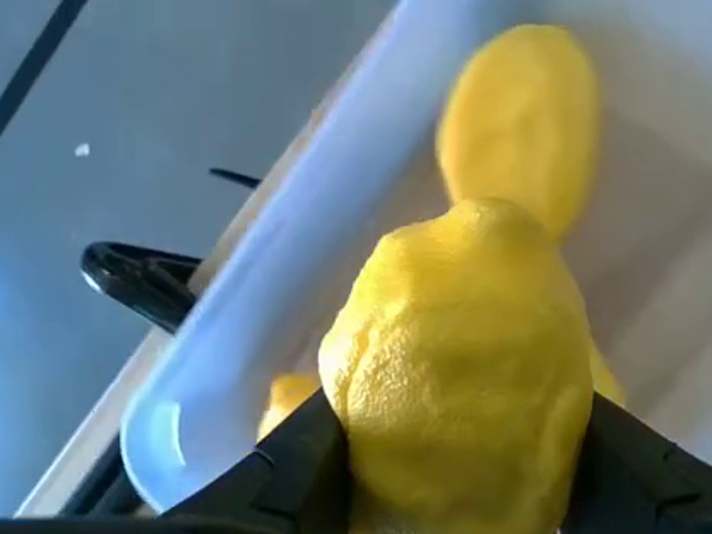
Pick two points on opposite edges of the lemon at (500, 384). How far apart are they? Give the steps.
True size ≈ 3.8 cm
Opposite edges: (339, 417), (590, 367)
Size in pixels = √((590 − 339)² + (417 − 367)²) = 256 px
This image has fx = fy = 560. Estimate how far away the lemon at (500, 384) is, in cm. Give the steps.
Distance from the camera = focal length × true size ÷ size in pixels = 560 × 3.8 ÷ 256 = 8.3 cm
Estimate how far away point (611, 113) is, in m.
0.18
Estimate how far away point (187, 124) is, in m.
1.22
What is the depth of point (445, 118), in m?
0.16
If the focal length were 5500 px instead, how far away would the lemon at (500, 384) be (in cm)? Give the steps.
Distance from the camera = focal length × true size ÷ size in pixels = 5500 × 3.8 ÷ 256 = 81.6 cm
